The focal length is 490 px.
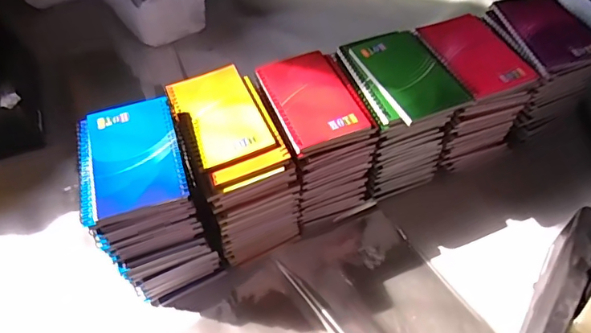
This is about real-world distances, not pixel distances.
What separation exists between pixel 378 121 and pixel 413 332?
0.741 feet

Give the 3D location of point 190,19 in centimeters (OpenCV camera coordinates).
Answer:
(-16.6, -23.3, 77.4)

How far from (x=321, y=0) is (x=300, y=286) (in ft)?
1.716

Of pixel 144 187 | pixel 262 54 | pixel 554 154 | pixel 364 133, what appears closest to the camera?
pixel 144 187

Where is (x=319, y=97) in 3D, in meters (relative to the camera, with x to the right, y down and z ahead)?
(0.026, -0.073, 0.521)

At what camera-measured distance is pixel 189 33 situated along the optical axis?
804 millimetres

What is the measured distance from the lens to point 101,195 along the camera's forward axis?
43.4 cm

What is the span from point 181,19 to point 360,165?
0.401 m

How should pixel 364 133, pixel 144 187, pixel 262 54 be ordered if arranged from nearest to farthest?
pixel 144 187 < pixel 364 133 < pixel 262 54

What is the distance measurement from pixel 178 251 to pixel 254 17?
48.0 cm

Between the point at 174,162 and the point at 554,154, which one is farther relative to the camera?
the point at 554,154

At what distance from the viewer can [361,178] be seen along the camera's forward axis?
1.875ft

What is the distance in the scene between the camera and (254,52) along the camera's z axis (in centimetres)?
78.7

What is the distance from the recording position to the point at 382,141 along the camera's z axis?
1.751 feet

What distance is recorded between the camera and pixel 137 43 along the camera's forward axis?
813 mm

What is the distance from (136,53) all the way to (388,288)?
56.6cm

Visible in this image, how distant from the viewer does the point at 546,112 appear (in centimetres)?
62.1

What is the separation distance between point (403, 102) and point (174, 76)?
39.0 centimetres

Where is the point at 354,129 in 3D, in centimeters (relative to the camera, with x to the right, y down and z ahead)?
(6.1, -3.9, 50.4)

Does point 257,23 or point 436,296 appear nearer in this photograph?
point 436,296

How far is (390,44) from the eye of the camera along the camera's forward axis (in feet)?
1.867

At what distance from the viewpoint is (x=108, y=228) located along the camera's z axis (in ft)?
1.410

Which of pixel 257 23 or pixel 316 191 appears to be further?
pixel 257 23
